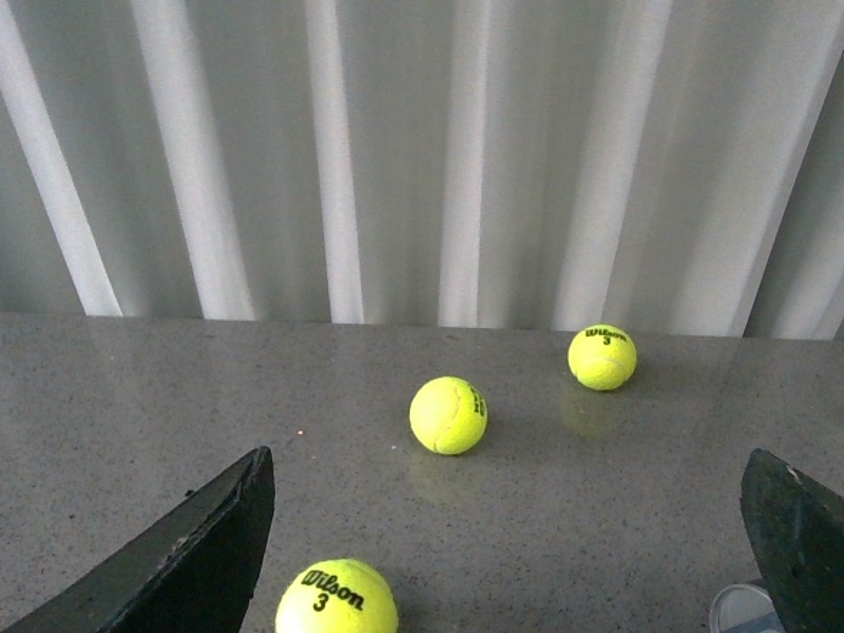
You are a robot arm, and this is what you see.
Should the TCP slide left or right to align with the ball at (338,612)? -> Left.
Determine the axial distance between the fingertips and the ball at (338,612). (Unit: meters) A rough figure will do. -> 0.12 m.
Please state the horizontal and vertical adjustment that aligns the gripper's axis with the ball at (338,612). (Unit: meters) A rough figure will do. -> 0.07 m left, 0.21 m down.
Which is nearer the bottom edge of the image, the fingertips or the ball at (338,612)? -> The ball at (338,612).
